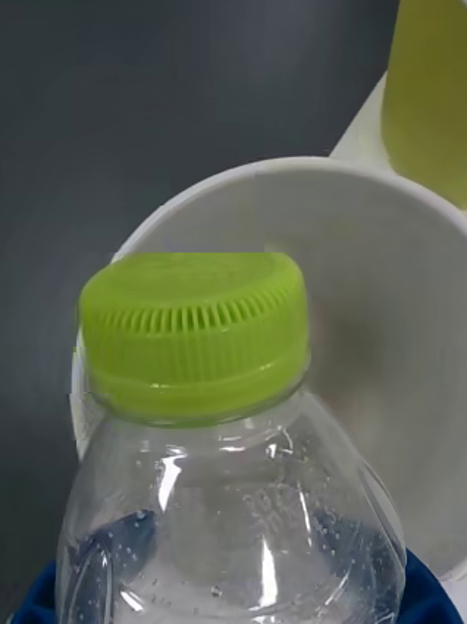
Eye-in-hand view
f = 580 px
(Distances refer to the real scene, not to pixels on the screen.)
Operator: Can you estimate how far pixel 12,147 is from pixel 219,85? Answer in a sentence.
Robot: The segment joining pixel 219,85 and pixel 12,147 has a length of 1.6 ft.
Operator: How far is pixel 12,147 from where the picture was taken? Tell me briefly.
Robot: Looking through the camera, pixel 12,147 is about 4.4 ft away.
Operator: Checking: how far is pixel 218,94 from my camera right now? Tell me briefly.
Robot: Pixel 218,94 appears at a camera distance of 4.2 ft.
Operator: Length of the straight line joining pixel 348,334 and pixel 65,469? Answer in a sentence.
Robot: The segment joining pixel 348,334 and pixel 65,469 has a length of 3.1 ft.
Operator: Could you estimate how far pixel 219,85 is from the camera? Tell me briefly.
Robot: The camera sees pixel 219,85 at a depth of 4.2 ft.
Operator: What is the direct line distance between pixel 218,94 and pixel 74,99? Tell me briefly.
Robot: Going straight from pixel 218,94 to pixel 74,99 covers 1.1 ft.
